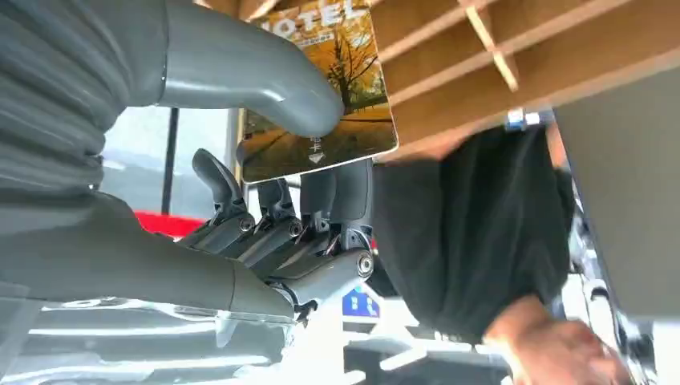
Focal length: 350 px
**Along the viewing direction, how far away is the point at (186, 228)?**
Approx. 28.4 inches.

